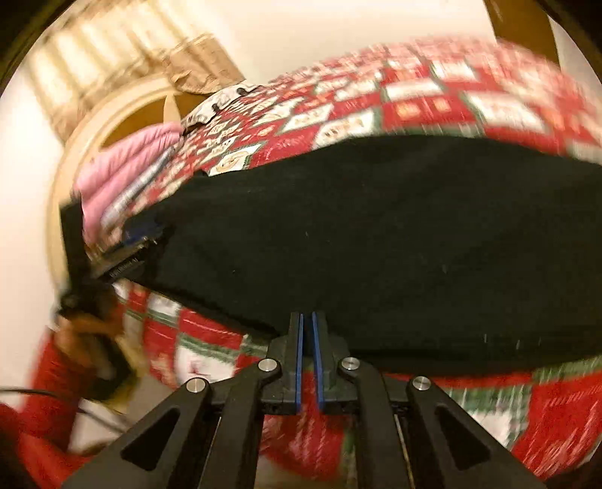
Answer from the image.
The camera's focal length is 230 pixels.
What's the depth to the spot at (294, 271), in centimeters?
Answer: 12.6 cm
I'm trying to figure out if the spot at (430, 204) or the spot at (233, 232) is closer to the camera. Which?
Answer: the spot at (430, 204)
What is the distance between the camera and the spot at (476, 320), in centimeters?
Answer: 7.2 cm
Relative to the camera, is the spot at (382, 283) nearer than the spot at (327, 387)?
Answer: nope
